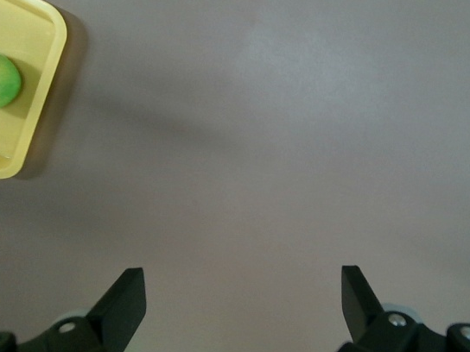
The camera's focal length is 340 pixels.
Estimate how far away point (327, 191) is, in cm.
55.0
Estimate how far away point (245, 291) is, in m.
0.588
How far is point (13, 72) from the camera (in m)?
0.439
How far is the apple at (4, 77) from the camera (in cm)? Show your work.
True size ≈ 6.4 cm
Edges: (4, 56), (4, 105)
Size in the image = 105 − 56 = 49 px
Distance = focal length × true size ÷ size in the image = 340 × 6.4 ÷ 49 = 44.4 cm
